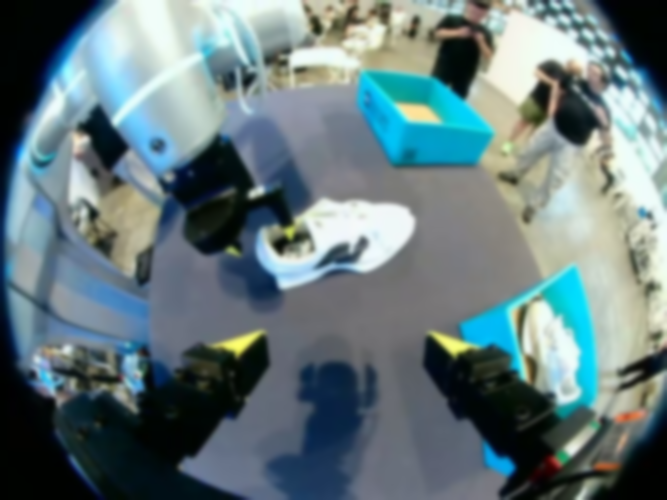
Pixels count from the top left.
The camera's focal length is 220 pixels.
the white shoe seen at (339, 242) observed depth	13.0 inches
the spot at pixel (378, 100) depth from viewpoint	19.1 inches
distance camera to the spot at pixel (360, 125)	23.5 inches
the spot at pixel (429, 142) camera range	18.2 inches
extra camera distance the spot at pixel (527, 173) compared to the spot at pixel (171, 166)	68.0 inches
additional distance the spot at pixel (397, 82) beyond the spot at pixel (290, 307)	8.9 inches
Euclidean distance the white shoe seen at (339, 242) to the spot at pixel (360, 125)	18.6 inches
